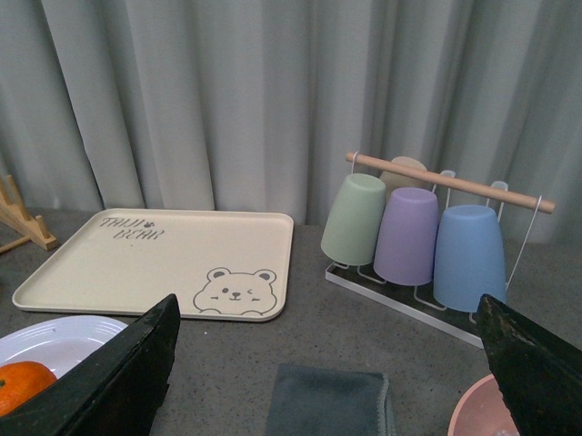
Query: If the image were mistakenly rotated a full 360 degrees, which side of centre would the plate located at [59, 342] land on, left or right?
A. left B. right
Result: A
Query: To tow the plate located at [59, 342] further from the centre of the photo, which side of it should the rope be tied to, left or right?
A. left B. right
Result: A
